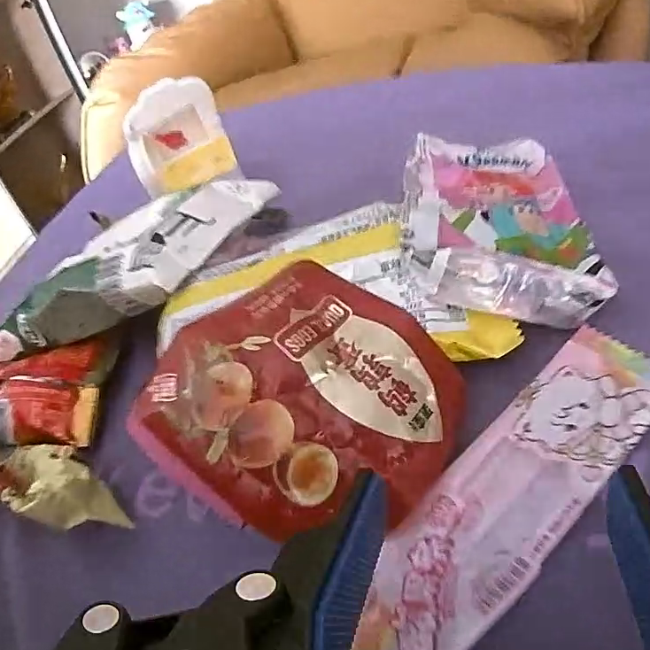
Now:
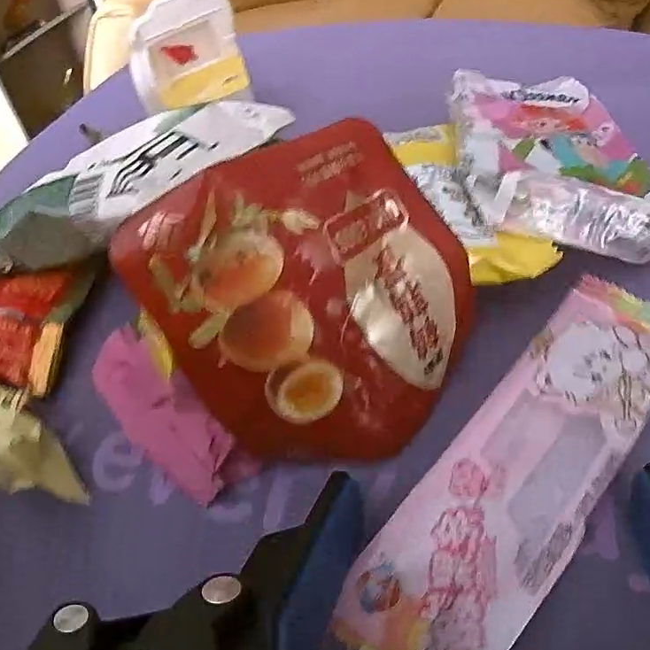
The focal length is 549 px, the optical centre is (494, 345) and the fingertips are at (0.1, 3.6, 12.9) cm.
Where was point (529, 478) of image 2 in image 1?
[499, 515]
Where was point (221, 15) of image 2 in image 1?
[204, 101]
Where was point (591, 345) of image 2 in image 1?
[571, 397]
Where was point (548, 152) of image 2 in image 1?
[487, 223]
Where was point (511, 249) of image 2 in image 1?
[476, 329]
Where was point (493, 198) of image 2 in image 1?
[426, 273]
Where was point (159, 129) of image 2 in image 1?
[163, 211]
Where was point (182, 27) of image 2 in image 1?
[171, 116]
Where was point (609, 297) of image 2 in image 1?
[599, 345]
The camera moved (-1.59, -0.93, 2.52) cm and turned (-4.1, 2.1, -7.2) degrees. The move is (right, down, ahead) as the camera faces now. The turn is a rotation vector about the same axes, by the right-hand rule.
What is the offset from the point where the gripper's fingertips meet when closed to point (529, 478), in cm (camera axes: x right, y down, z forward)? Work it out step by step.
Match in image 1: (499, 515)
Lens distortion: small
Corrected for the turn = (499, 515) rotated by (4.1, -2.1, 7.2) degrees = (460, 471)
Shift in x = 460 - 529 = -69 px
Pixels from centre = 460 - 494 = -34 px
Depth = (focal length * move right - pixels from centre * move ahead) / shift = (549 * (-1.59) - (-34) * 2.52) / (-69) = (-872.91 - (-85.68)) / (-69) = -787.23 / (-69) = 11.4 cm
Right of the camera = (x - centre x) * depth / focal length = (529 - 494) * 11.4 / 549 = 0.7 cm
Down from the camera = (y - centre y) * depth / focal length = (478 - 345) * 11.4 / 549 = 2.8 cm
From the fingertips = (right, down, depth) - fingertips = (0.7, 2.8, 11.4) - (0.1, 3.6, 12.9) = (0.6, -0.8, -1.5) cm
Would closing now pinch that exact spot? maybe
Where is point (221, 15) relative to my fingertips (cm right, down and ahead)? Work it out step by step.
Match in image 1: (204, 101)
Lens distortion: too large to triangulate
Depth by eye ≈ 22.2 cm
Right of the camera ≈ -14.3 cm
Down from the camera ≈ -17.2 cm
From the fingertips = (right, down, depth) - fingertips = (-14.3, -17.2, 22.2) - (0.1, 3.6, 12.9) = (-14.4, -20.8, 9.3) cm
Would closing now pinch that exact spot? no
